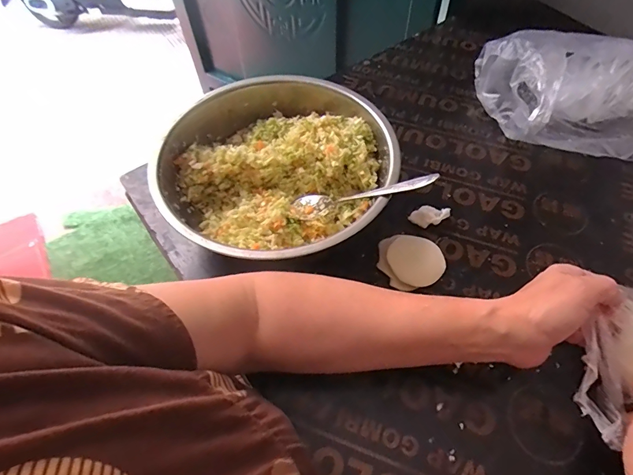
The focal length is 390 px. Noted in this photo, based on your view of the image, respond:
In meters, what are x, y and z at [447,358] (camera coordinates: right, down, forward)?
(0.109, 0.100, 0.315)

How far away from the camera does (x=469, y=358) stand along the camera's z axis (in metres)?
0.31

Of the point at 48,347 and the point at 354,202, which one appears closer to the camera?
the point at 48,347

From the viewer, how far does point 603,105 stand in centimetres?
50.0

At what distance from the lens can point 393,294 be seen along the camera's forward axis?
1.056 ft

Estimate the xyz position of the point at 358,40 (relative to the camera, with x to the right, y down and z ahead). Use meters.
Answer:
(0.085, -0.389, 0.767)

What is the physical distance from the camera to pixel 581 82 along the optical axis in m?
0.49

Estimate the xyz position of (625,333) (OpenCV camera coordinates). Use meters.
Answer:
(0.265, 0.082, 0.321)

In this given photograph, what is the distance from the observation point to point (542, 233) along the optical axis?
1.432ft

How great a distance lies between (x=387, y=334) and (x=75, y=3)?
2836 millimetres

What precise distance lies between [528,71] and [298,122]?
257 millimetres

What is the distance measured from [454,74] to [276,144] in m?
0.33

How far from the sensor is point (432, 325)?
11.79 inches

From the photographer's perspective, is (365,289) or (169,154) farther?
(169,154)

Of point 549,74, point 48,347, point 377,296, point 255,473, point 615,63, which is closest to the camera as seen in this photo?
point 48,347

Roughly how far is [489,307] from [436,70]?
442 mm

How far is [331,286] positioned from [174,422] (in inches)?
6.28

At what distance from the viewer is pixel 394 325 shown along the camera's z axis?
0.985 feet

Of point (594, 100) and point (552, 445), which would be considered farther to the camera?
point (594, 100)

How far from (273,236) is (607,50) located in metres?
0.46

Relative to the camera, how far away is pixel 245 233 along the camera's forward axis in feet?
1.32

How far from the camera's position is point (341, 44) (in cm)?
80.9

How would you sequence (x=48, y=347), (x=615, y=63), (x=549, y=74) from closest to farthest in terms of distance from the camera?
(x=48, y=347)
(x=549, y=74)
(x=615, y=63)
